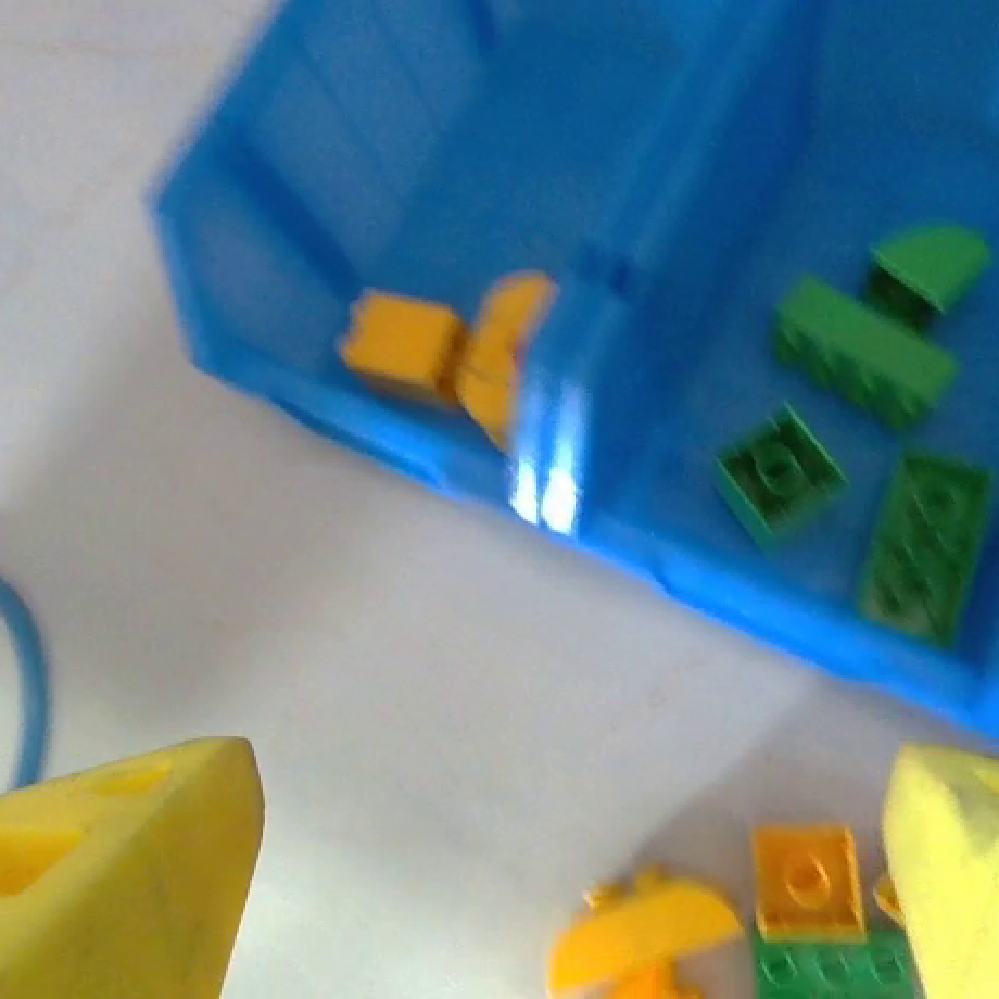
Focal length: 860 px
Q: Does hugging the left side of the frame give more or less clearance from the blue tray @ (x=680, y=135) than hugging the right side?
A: more
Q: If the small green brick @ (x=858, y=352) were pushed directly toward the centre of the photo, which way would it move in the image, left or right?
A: left
